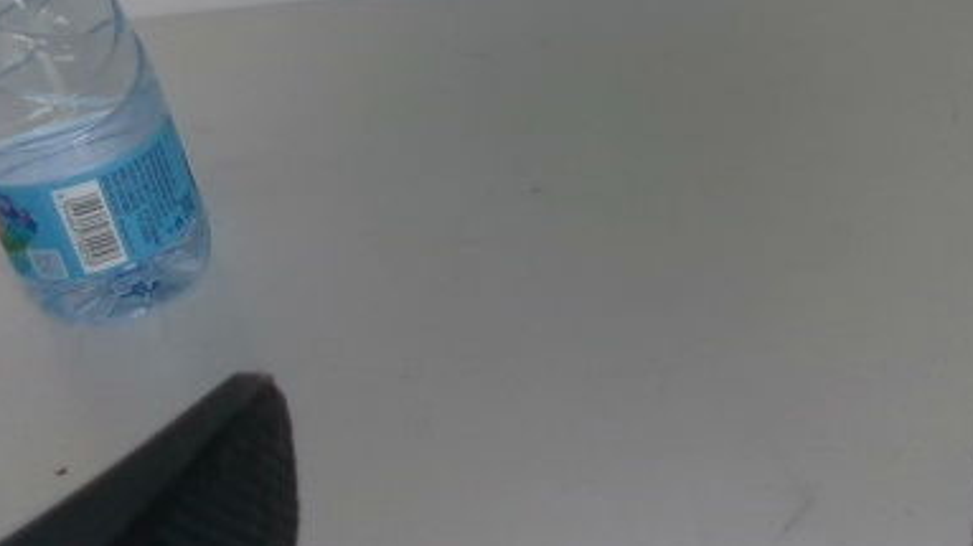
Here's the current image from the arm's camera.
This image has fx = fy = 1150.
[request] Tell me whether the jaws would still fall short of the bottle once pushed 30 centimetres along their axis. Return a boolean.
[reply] false
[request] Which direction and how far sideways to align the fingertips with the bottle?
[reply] left 17.2 centimetres
